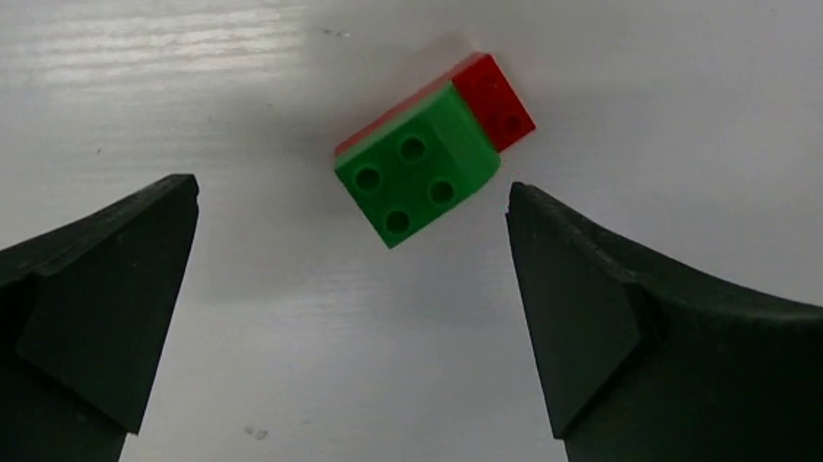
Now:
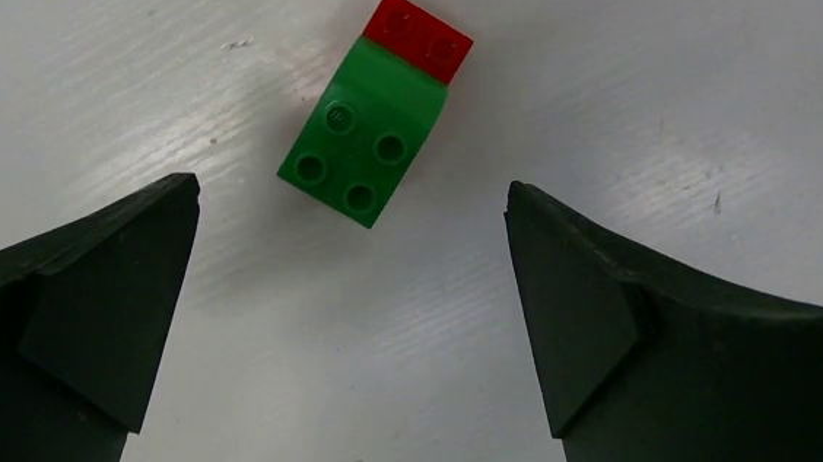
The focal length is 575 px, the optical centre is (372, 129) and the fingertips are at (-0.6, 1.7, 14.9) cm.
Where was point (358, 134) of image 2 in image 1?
[419, 169]
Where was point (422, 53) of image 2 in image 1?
[493, 120]
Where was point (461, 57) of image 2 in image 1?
[520, 136]
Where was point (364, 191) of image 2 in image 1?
[403, 218]
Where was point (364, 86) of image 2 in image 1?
[435, 129]
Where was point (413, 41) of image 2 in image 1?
[490, 107]
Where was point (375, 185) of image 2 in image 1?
[414, 217]
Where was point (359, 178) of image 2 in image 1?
[404, 205]
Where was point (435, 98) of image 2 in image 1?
[489, 161]
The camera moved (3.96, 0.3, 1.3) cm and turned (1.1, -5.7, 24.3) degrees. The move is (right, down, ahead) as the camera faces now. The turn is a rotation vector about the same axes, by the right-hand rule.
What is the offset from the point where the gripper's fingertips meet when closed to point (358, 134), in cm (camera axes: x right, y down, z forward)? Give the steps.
In image 1: (419, 169)
Lens distortion: small
Without the rotation = (419, 169) rotated by (-1.1, 5.7, -24.3) degrees = (491, 145)
Disparity in x = 491 - 358 = 133 px
Pixels from centre = 491 - 372 = 119 px
Depth = (focal length * move right - pixels from centre * move ahead) / disparity = (575 * 3.96 - 119 * 1.3) / 133 = (2277 - 154.7) / 133 = 2122.3 / 133 = 16.0 cm
Right of the camera = (x - centre x) * depth / focal length = (358 - 372) * 16.0 / 575 = -0.4 cm
Down from the camera = (y - centre y) * depth / focal length = (134 - 129) * 16.0 / 575 = 0.1 cm
Offset = (right, down, depth) - fingertips = (-0.4, 0.1, 16.0) - (-0.6, 1.7, 14.9) = (0.2, -1.6, 1.1) cm
Between the fingers? no
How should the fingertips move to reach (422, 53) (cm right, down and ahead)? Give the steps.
In image 1: (493, 120)
Lens distortion: small
Without the rotation = (493, 120) rotated by (-1.1, 5.7, -24.3) degrees = (540, 68)
Disparity in x = 540 - 422 = 118 px
Pixels from centre = 540 - 372 = 168 px
Depth = (focal length * move right - pixels from centre * move ahead) / disparity = (575 * 3.96 - 168 * 1.3) / 118 = (2277 - 218.4) / 118 = 2058.6 / 118 = 17.4 cm
Right of the camera = (x - centre x) * depth / focal length = (422 - 372) * 17.4 / 575 = 1.5 cm
Down from the camera = (y - centre y) * depth / focal length = (53 - 129) * 17.4 / 575 = -2.3 cm
Offset = (right, down, depth) - fingertips = (1.5, -2.3, 17.4) - (-0.6, 1.7, 14.9) = (2.1, -4.0, 2.5) cm
Between the fingers? no
